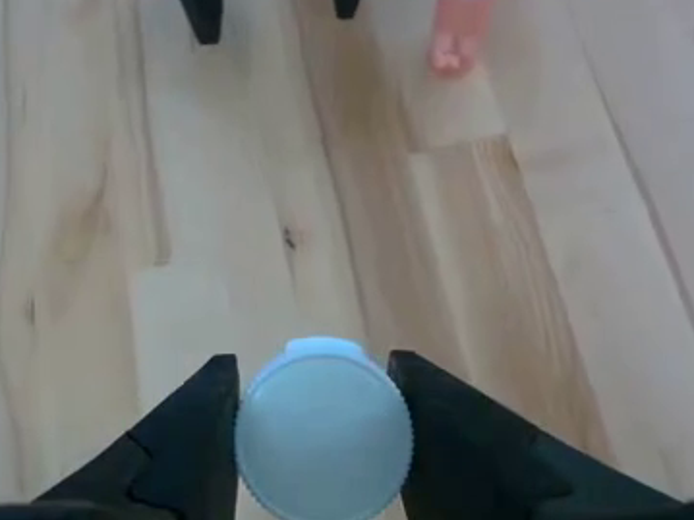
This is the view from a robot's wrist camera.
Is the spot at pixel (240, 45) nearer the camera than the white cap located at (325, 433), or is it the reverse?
white cap located at (325, 433)

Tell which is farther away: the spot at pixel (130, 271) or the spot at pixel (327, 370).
spot at pixel (130, 271)

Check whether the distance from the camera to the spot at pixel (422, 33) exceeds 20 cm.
Yes.

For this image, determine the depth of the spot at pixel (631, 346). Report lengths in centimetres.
25.0

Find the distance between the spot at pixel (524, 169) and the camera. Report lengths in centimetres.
27.0

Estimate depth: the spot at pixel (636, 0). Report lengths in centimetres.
29.2

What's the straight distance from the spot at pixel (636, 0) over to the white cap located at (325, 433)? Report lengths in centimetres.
27.4

